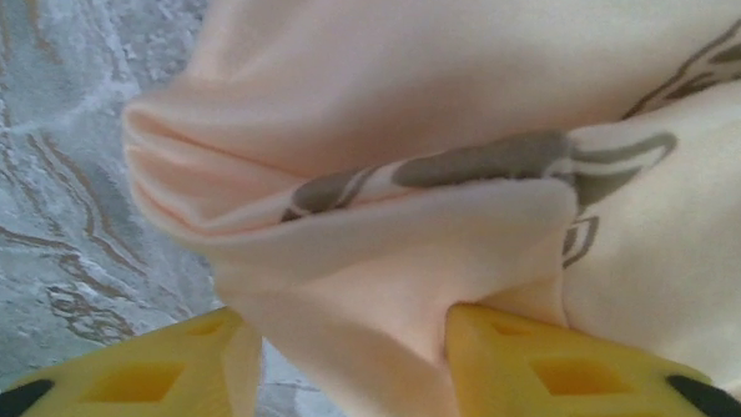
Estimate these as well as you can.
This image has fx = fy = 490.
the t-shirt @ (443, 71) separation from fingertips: 2 inches.
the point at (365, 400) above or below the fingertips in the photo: Below.
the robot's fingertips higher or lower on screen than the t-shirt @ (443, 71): Lower.
